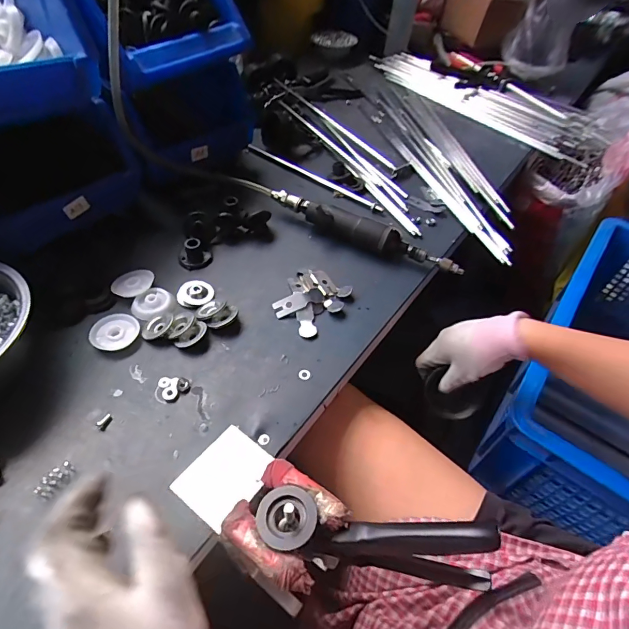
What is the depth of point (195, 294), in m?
0.498
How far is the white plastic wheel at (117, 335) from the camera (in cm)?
45.8
